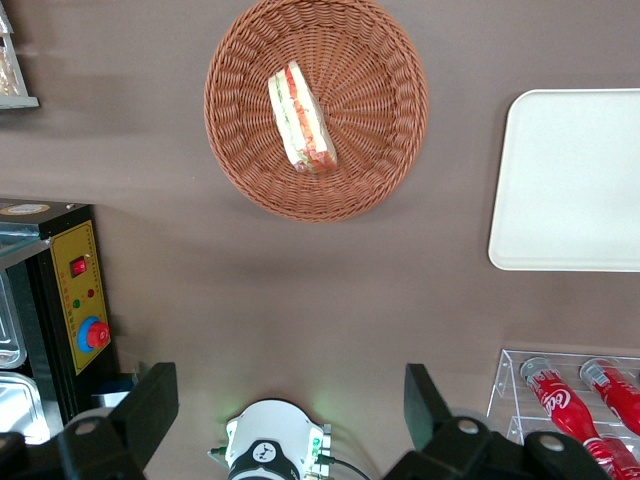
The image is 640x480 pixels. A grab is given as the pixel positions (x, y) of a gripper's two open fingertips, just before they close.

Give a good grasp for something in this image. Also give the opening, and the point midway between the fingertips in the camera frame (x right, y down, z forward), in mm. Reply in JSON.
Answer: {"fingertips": [[274, 150], [330, 114]], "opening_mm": 83, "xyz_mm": [-25, -137, 474]}

